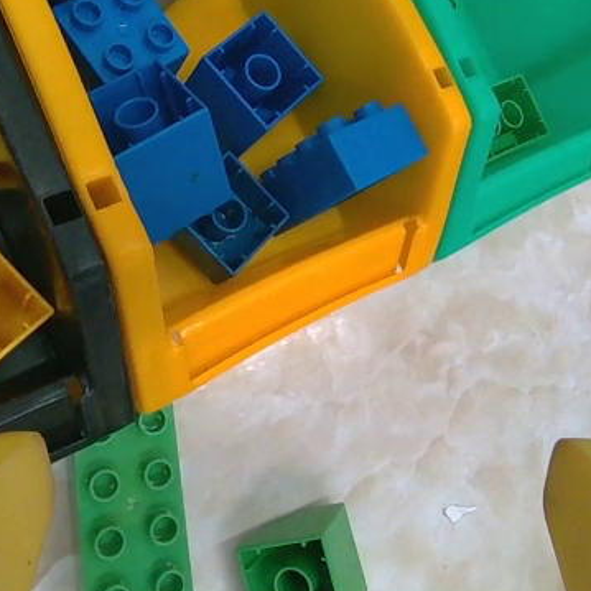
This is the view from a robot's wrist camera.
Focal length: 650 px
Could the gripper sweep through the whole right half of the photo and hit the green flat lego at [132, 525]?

No

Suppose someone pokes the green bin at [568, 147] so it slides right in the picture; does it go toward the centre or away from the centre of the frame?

Away from the centre

